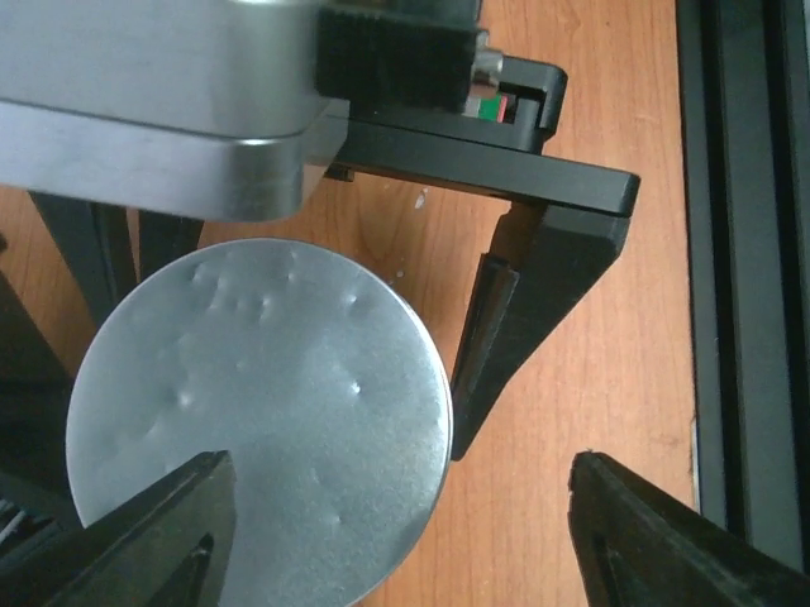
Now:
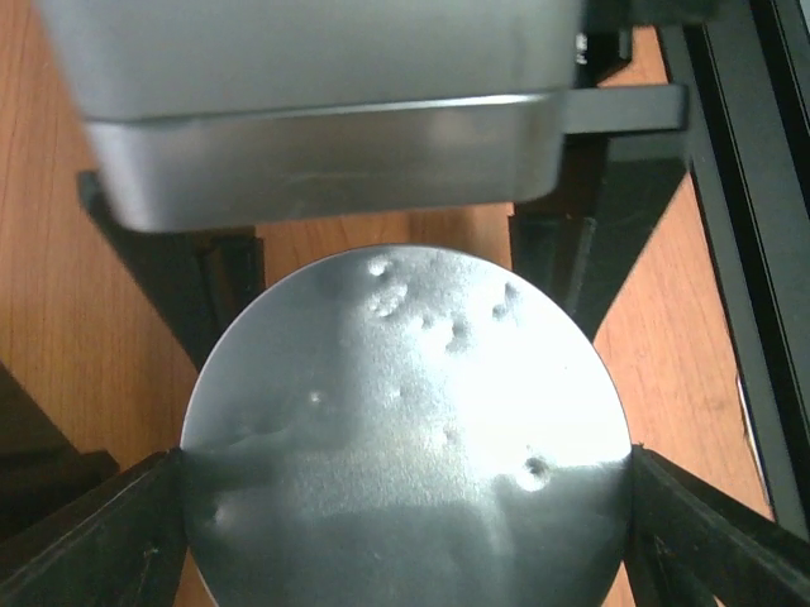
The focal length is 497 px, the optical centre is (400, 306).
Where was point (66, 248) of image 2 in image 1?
hidden
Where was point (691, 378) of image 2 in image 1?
[653, 413]
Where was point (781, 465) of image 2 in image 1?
[716, 503]
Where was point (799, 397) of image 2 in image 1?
[743, 446]
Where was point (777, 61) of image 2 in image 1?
[780, 141]
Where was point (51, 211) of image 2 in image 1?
hidden
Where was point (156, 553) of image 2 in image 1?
on the gripper
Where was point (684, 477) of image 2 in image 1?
on the gripper
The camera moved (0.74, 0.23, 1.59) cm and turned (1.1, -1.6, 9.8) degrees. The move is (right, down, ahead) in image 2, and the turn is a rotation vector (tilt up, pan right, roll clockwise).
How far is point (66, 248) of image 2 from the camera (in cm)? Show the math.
Same point in image 1: hidden, so can't triangulate
Depth ≈ 21.5 cm
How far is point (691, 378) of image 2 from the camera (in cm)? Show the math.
Same point in image 1: (653, 413)
Lens distortion: small
Corrected for the turn = (653, 413) rotated by (-1.1, 1.6, -9.8) degrees = (687, 378)
Disparity in x = 687 − 691 = -4 px, too small to triangulate
Depth ≈ 18.4 cm
